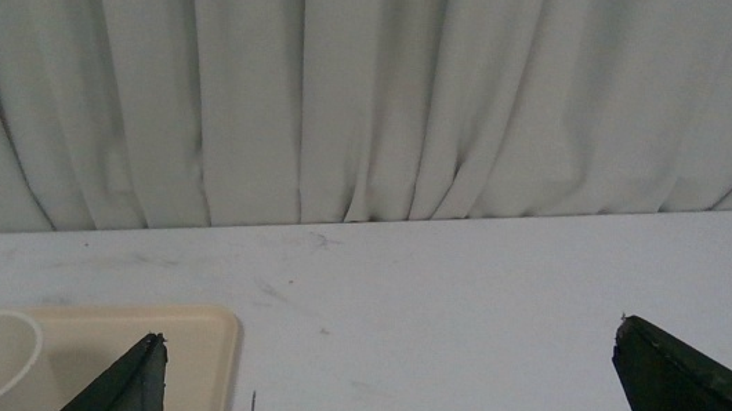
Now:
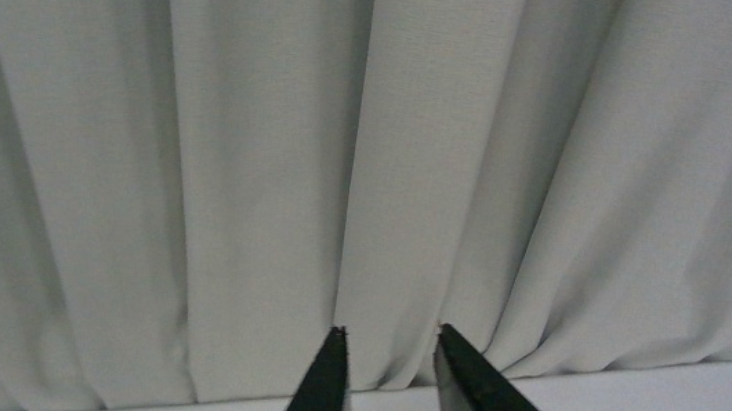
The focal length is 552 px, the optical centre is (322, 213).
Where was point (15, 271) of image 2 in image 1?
[93, 96]
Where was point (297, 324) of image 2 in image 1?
[277, 150]
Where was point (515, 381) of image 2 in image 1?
[448, 220]
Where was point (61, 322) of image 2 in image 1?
[120, 141]
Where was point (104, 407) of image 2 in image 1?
[146, 225]
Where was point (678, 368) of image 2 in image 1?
[578, 217]
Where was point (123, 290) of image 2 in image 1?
[160, 115]
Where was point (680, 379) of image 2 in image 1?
[576, 222]
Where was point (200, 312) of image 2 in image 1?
[211, 137]
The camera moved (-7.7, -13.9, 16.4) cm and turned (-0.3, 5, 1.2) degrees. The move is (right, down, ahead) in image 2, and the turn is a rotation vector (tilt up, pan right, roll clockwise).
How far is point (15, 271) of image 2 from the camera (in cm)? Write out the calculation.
In image 1: (93, 96)
Lens distortion: small
Corrected for the turn = (93, 96) rotated by (0.3, -5, -1.2) degrees = (31, 94)
Shift in y = 94 - 271 = -177 px
Pixels from centre = 94 - 213 = -119 px
Depth = (focal length · move down - pixels from centre · move ahead) / shift = (552 · (-13.9) - (-119) · 16.4) / (-177) = (-7672.8 - (-1951.6)) / (-177) = -5721.2 / (-177) = 32.3 cm
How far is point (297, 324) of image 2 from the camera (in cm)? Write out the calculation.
In image 1: (277, 150)
Lens distortion: small
Corrected for the turn = (277, 150) rotated by (0.3, -5, -1.2) degrees = (227, 148)
Shift in y = 148 - 324 = -176 px
Pixels from centre = 148 - 213 = -65 px
Depth = (focal length · move down - pixels from centre · move ahead) / shift = (552 · (-13.9) - (-65) · 16.4) / (-176) = (-7672.8 - (-1066)) / (-176) = -6606.8 / (-176) = 37.5 cm
